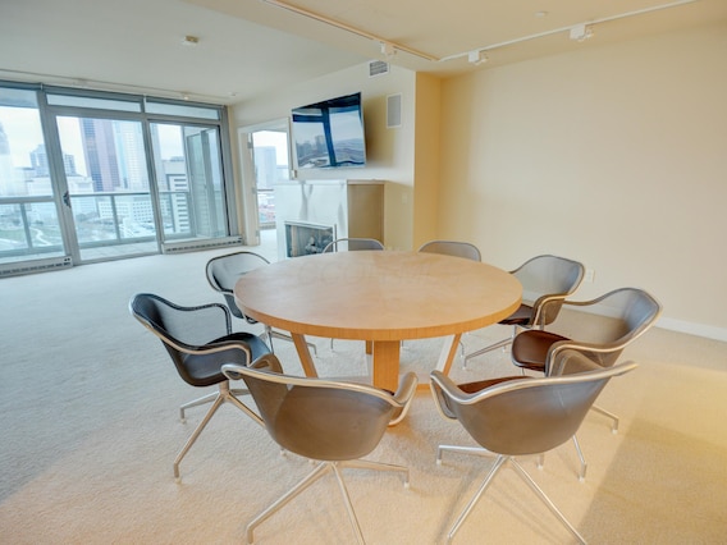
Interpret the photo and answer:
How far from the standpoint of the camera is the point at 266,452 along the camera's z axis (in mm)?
1879

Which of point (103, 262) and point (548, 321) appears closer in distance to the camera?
point (548, 321)

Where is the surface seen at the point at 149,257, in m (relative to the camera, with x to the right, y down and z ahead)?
(-3.63, -0.25, 6.57)

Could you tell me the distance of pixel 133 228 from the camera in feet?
22.3

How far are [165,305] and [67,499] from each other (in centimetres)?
88

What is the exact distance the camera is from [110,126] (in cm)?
622

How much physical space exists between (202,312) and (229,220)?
5.92 m

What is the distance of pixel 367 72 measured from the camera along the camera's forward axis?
4545 millimetres

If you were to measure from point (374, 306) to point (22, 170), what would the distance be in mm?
6443

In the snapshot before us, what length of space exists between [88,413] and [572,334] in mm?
2866

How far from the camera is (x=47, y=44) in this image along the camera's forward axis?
13.1 ft

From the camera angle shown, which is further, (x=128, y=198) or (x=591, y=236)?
(x=128, y=198)

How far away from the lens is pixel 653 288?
331 centimetres

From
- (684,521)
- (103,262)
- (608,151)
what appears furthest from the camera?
(103,262)

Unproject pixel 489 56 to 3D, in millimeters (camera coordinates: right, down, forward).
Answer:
(1219, -2077, 3587)

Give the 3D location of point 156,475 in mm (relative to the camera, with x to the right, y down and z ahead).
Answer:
(-936, 922, 1756)

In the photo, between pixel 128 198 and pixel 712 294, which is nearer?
pixel 712 294

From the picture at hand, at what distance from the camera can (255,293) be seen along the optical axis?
5.83 ft

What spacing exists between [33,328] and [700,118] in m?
5.98

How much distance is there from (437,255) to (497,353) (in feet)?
3.04

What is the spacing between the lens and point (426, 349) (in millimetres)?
2962

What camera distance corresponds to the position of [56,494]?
5.47ft

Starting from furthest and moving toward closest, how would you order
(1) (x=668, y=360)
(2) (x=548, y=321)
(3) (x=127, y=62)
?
1. (3) (x=127, y=62)
2. (1) (x=668, y=360)
3. (2) (x=548, y=321)
